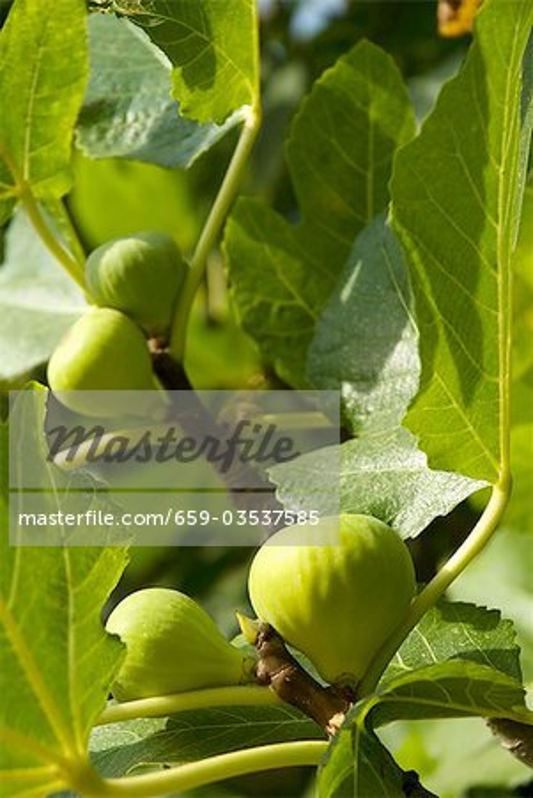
the green fig @ (x=333, y=591) depth estimate (m) = 0.589
depth of the fig stem @ (x=213, y=229) (m) = 0.714
farther one between the surface at (x=438, y=541) and the shaded leaf @ (x=195, y=736) = surface at (x=438, y=541)
